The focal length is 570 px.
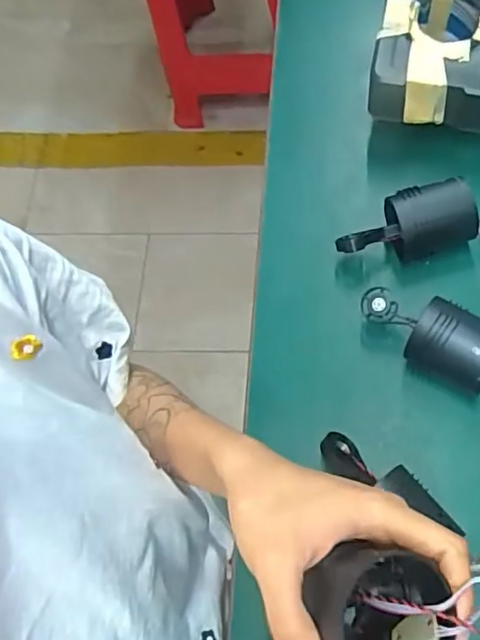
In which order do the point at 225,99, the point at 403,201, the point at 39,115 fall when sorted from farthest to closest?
the point at 39,115, the point at 225,99, the point at 403,201

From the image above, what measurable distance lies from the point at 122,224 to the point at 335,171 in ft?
4.335

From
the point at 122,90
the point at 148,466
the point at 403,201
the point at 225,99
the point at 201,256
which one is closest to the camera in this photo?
the point at 148,466

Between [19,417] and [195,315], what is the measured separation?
107.9 centimetres

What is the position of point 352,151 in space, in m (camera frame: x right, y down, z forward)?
(0.109, -0.160, 0.540)

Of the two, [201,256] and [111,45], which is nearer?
[201,256]

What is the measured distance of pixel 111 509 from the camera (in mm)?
299

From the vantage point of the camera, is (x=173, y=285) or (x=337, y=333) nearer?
(x=337, y=333)

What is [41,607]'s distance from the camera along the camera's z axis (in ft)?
0.865

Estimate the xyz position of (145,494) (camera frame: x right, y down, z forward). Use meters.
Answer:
(-0.048, 0.095, 0.325)

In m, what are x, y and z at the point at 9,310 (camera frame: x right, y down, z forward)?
(-0.103, -0.004, 0.297)

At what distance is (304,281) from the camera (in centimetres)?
51.0

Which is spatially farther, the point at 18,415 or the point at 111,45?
the point at 111,45

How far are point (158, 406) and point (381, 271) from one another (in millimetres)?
222

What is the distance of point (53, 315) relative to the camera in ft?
1.180

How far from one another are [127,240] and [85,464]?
1.193 metres

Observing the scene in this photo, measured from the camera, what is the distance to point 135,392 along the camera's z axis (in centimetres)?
43.4

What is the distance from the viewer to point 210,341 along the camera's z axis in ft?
4.359

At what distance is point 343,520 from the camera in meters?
0.254

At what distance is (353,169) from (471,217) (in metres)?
0.130

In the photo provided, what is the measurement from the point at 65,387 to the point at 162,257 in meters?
1.102

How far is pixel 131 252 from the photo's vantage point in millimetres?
1431

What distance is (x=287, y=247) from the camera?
0.521 m
